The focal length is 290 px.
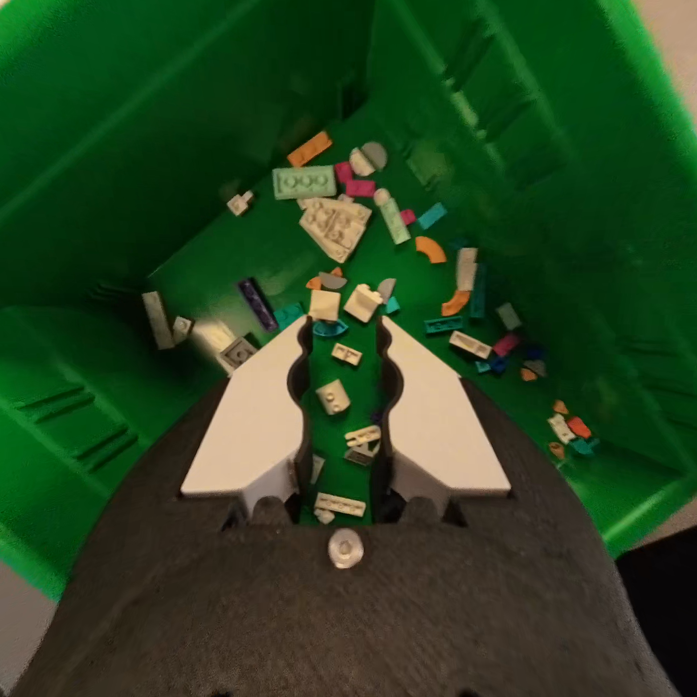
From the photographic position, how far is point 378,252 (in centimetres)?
17.1

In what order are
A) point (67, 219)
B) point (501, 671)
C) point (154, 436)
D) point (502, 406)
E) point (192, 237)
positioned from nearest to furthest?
point (501, 671) → point (67, 219) → point (154, 436) → point (192, 237) → point (502, 406)

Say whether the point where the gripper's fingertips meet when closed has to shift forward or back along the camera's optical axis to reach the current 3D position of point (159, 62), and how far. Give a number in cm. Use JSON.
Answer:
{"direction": "back", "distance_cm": 6.8}

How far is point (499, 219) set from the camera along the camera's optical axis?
5.67 inches

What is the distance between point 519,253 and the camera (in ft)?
0.486

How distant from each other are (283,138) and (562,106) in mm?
118

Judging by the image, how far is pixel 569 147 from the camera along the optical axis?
100 millimetres

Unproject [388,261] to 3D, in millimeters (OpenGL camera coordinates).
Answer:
(24, 51, -173)

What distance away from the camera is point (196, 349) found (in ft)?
0.553

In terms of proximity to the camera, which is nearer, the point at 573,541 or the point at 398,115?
the point at 573,541

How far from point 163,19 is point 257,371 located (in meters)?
0.097

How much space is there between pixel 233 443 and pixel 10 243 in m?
0.103

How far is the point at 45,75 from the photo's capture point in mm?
68

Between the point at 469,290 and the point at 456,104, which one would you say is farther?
the point at 469,290

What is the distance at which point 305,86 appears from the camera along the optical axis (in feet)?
0.425

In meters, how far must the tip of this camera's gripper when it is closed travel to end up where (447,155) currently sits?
0.093

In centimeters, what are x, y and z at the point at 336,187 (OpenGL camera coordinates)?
(-0.7, 9.1, -16.6)

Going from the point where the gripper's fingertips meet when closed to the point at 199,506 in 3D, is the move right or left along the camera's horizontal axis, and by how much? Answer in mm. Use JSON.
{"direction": "left", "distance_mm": 31}

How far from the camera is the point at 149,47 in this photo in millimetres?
79

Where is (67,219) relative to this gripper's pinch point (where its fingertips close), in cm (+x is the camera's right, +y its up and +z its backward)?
(-10.1, 3.1, 4.7)

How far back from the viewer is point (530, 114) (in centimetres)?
10.3

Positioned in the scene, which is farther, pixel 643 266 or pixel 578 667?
pixel 643 266

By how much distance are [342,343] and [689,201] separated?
0.143m

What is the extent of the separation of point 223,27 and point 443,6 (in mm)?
75

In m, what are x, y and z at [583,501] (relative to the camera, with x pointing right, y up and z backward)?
(0.141, -0.092, -0.176)

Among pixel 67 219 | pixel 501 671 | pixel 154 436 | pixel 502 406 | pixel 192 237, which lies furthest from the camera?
pixel 502 406

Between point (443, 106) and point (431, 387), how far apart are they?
0.125m
